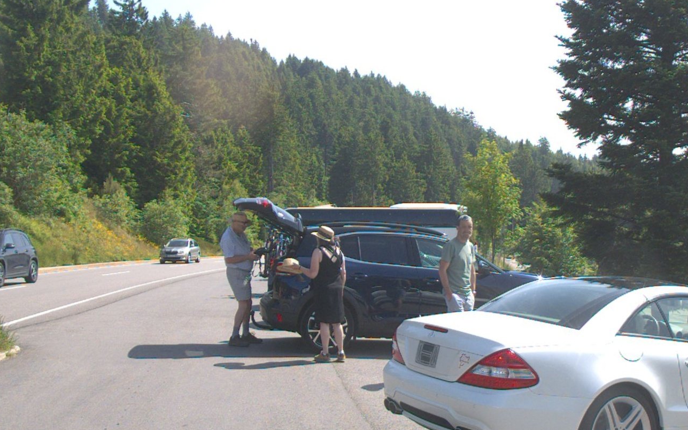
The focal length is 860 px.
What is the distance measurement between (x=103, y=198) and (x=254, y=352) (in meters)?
57.1

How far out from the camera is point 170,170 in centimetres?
8030

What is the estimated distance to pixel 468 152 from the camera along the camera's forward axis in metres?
27.2

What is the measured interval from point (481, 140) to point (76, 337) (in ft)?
57.2

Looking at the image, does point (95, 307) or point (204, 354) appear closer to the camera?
point (204, 354)

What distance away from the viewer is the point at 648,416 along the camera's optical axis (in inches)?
218

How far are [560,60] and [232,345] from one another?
13.4 m

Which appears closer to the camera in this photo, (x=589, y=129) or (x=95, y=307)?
(x=95, y=307)

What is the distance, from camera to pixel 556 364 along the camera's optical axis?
212 inches

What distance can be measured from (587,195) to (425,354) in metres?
15.0

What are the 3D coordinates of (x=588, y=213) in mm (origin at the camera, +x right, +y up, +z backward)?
(5903, 38, -20653)

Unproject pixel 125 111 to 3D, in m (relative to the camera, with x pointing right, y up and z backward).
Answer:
(-19.26, 8.68, -77.25)

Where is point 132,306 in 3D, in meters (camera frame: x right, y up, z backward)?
(-4.24, -1.76, -17.46)

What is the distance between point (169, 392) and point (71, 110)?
182 feet

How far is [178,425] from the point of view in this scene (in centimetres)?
693

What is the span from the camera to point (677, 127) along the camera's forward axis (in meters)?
19.3

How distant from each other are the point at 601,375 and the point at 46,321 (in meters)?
11.6

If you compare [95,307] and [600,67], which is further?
[600,67]

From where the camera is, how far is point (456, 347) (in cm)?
572

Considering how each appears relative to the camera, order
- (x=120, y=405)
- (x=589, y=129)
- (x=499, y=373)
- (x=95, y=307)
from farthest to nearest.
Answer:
(x=589, y=129) > (x=95, y=307) > (x=120, y=405) > (x=499, y=373)

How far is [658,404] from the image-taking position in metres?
5.69

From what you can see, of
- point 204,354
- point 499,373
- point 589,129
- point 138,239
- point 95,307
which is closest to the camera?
point 499,373

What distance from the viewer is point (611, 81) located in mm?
19525
